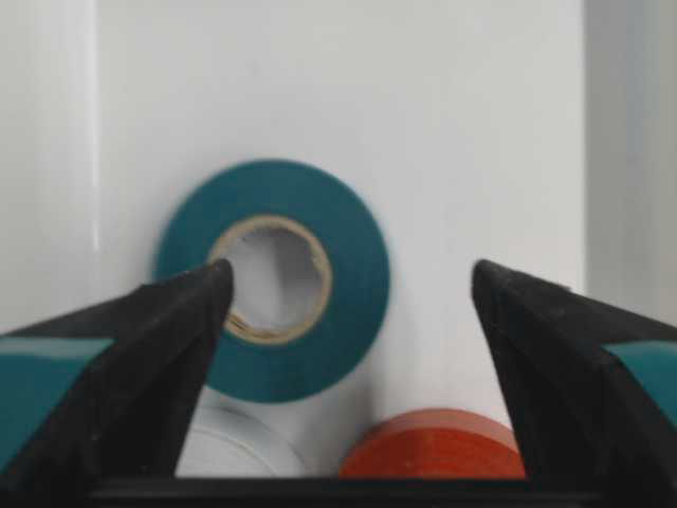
By my estimate, the spot at (359, 302) is 192 millimetres from the camera.
The spot at (187, 296) is at a depth of 137 millimetres.
The camera is separated from the spot at (279, 210) by 196 millimetres.
The distance from the camera to the spot at (203, 131) is 221 millimetres.
Seen from the camera, the spot at (67, 139) lies at a depth of 224 millimetres.
